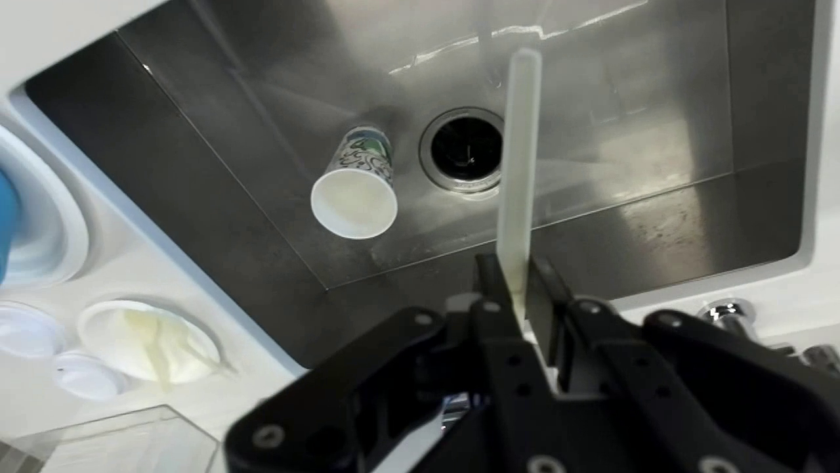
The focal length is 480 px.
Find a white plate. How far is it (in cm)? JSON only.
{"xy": [109, 337], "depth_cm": 55.1}
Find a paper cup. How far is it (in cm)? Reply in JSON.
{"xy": [354, 198], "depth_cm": 49.9}
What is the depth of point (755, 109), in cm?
47.0
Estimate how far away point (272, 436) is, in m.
0.083
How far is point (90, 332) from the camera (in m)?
0.540
